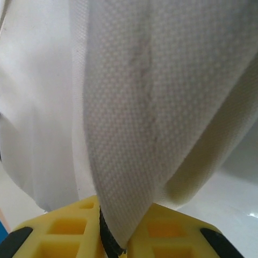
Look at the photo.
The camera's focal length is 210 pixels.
How far off is the canvas at pixel 157,97 from whoever took this picture?
A) 0.027 m
B) 0.039 m
C) 0.056 m
-> C) 0.056 m
quick check: the spot at 13,135 or the spot at 92,214 closer to cam?
A) the spot at 92,214
B) the spot at 13,135
-> A) the spot at 92,214
So how much further back is the spot at 228,213 than the spot at 103,99, then?
A) 0.047 m
B) 0.080 m
C) 0.016 m
D) 0.028 m
-> A) 0.047 m
is the spot at 101,140 nearer to camera compared to the spot at 15,143
A) Yes
B) No
-> A) Yes
0.04 m — is the spot at 148,200 closer than that to the camera?
A) No
B) Yes
-> A) No
